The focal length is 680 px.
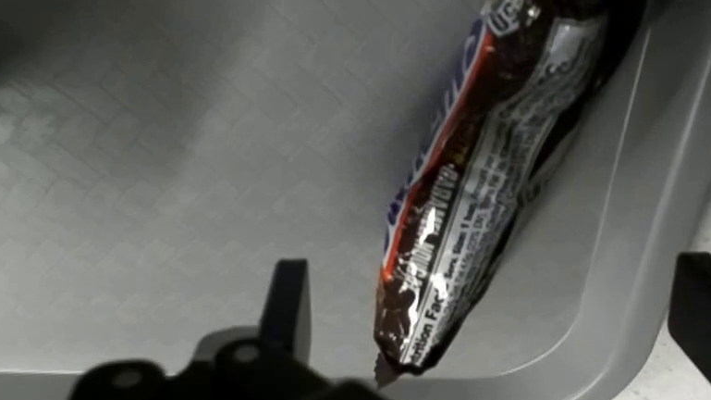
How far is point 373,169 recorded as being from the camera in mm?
184

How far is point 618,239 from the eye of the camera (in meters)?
0.201

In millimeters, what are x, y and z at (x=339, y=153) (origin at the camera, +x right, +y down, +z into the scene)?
(-4, -12, 181)

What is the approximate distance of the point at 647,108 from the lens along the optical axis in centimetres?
17.5

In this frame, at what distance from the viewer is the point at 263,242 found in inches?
7.87

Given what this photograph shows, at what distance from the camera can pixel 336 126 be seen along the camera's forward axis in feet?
0.578

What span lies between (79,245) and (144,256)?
0.063 feet

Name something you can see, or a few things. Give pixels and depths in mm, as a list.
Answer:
- tray (209, 222): 196 mm

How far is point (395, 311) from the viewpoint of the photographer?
189mm

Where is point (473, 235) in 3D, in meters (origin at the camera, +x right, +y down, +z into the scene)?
(0.030, 0.009, 0.172)

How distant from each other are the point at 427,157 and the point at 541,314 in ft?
0.282

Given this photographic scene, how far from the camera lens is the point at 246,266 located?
0.675 feet

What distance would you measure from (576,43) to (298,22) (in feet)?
0.207

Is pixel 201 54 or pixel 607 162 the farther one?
pixel 607 162

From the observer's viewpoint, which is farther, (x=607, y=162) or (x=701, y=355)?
(x=607, y=162)

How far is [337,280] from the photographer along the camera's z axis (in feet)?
0.683

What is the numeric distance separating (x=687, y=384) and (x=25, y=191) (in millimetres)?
231

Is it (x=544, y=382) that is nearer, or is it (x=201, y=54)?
(x=201, y=54)
